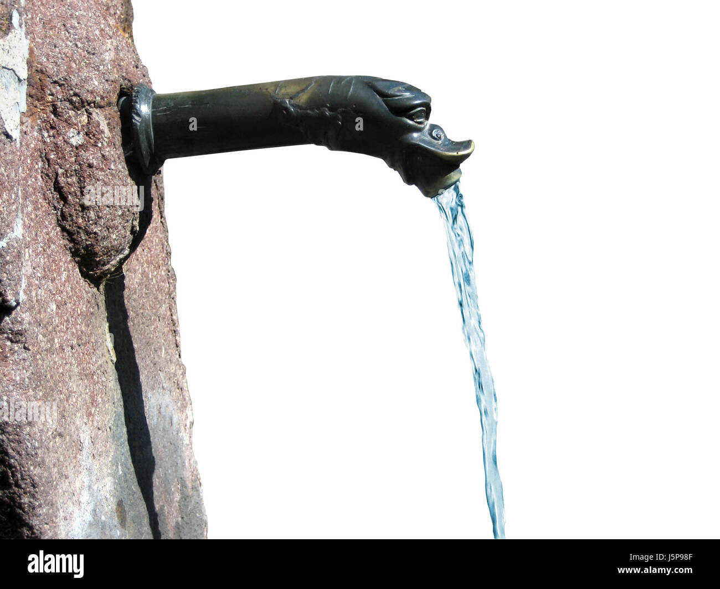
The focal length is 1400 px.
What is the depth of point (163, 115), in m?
1.159
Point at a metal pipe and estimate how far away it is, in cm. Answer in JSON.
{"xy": [297, 124], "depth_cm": 114.7}
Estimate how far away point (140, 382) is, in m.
1.304
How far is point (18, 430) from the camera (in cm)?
106.6
